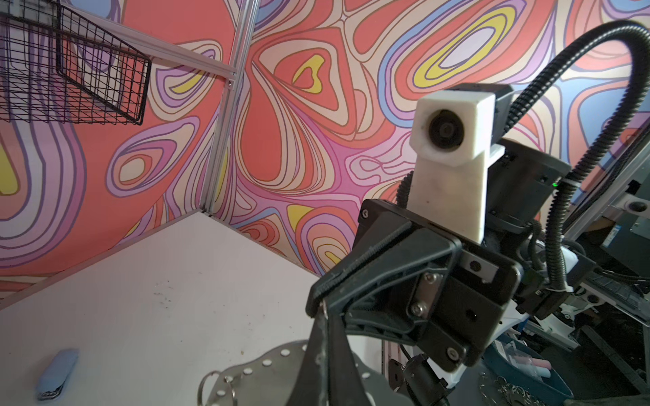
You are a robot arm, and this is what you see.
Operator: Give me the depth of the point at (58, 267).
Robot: 47.2 centimetres.
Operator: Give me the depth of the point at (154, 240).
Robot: 62.5 centimetres.
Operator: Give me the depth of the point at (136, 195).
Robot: 58.0 centimetres.
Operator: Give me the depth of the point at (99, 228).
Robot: 52.3 centimetres.
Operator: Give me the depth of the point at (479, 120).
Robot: 11.6 centimetres.
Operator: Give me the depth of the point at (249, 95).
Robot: 71.3 centimetres.
